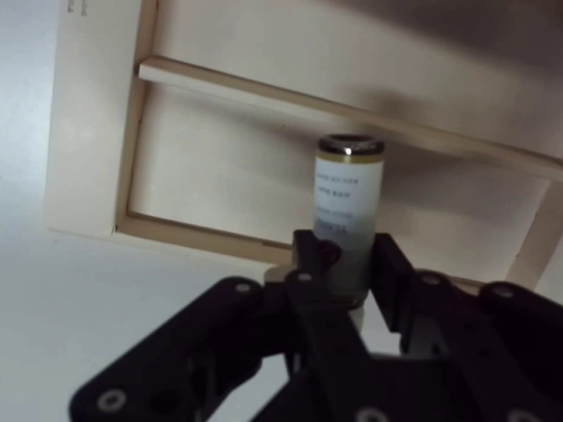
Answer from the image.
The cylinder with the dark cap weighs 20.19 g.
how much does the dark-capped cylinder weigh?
The dark-capped cylinder weighs 20.19 g.

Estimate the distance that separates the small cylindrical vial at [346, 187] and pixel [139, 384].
Straight line: 96 millimeters.

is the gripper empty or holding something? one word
holding

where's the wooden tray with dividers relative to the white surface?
on top of it

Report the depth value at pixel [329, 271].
It's 161 millimeters away.

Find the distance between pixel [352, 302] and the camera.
That's 163 millimeters.

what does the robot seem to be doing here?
picking or placing a small cylinder

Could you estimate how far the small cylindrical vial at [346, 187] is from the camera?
It's 154 millimeters away.

